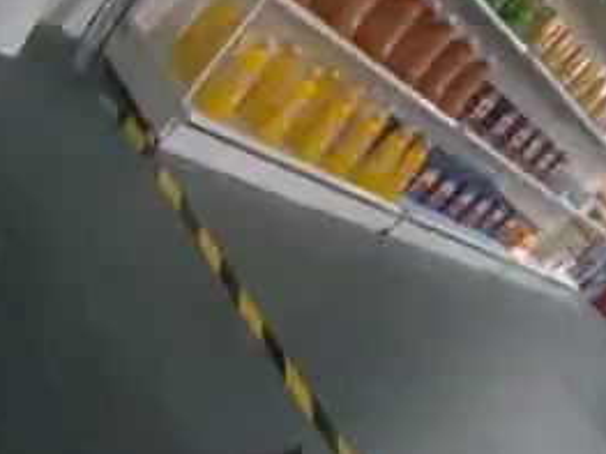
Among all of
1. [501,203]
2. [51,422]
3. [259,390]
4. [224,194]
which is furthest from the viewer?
[501,203]

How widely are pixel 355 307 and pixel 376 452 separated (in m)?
0.55

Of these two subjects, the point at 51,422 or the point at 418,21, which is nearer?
the point at 51,422

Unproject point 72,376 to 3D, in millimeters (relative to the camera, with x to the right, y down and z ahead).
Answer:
(-287, 192, 1024)

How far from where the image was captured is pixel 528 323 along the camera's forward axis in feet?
10.22

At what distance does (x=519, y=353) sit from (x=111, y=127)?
5.273 ft

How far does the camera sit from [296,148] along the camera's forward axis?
2107mm

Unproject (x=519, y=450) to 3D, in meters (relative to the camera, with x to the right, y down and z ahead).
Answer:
(0.560, 0.579, 1.888)

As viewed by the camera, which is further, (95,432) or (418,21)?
(418,21)

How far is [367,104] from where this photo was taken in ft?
7.28

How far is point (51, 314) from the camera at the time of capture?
1.11m

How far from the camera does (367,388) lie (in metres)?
1.58

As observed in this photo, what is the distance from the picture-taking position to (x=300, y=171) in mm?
2166

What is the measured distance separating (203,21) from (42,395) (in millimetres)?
1140

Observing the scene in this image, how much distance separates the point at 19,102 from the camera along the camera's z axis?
1.57 m

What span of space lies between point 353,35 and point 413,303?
787mm

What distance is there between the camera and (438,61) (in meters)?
2.19

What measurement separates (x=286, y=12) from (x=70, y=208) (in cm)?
77.7

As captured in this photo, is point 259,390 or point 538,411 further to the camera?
point 538,411

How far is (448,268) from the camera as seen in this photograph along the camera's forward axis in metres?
2.94

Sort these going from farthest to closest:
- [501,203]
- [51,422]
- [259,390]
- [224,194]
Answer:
[501,203] > [224,194] > [259,390] > [51,422]

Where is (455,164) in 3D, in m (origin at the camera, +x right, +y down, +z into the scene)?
(0.554, -0.225, 2.735)

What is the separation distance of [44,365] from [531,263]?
2981 millimetres
